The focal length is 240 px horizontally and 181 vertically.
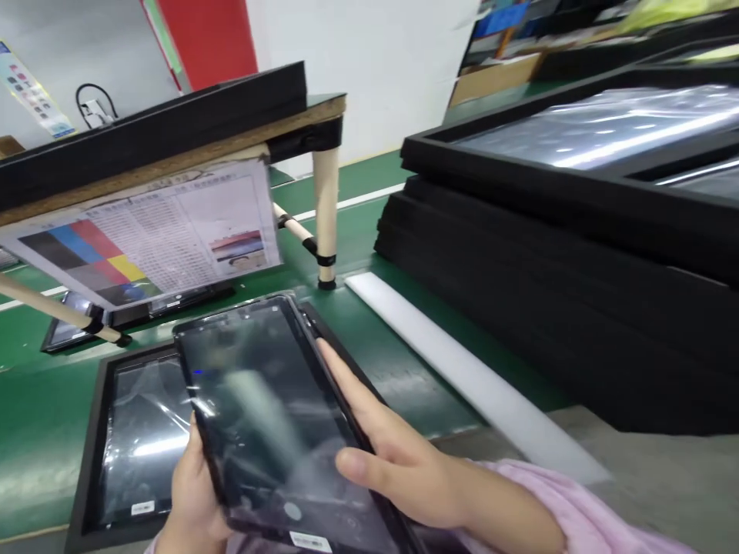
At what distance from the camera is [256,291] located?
541mm

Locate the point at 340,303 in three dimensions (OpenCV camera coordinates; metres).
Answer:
(-0.052, 0.071, 0.535)

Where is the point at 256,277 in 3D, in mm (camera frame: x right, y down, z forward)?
(-242, 3, 547)

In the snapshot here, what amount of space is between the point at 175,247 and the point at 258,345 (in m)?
0.19

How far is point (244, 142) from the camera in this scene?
0.653ft

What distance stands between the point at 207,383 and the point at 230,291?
334 millimetres

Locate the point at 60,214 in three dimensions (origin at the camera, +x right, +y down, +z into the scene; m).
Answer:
(-0.277, -0.084, 0.124)

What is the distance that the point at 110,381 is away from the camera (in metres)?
0.29

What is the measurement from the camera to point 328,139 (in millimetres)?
254

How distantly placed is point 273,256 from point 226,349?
202 millimetres

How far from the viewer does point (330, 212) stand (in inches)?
13.75

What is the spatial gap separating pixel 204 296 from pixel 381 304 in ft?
1.16

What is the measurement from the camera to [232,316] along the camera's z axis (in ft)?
0.71

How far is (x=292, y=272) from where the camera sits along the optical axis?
59.8 cm

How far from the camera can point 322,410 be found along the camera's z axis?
202 mm

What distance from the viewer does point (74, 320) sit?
0.24m
